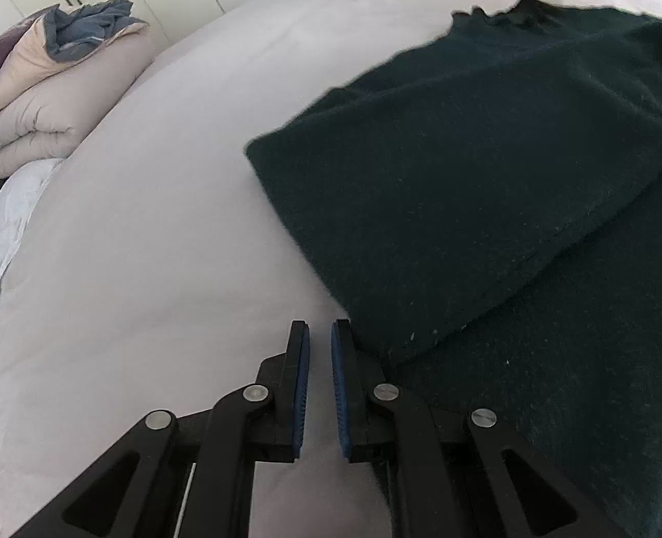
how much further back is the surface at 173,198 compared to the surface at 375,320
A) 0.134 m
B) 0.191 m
A
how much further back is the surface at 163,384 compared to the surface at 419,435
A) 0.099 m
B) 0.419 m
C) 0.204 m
A
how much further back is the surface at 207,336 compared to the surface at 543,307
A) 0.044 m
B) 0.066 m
B
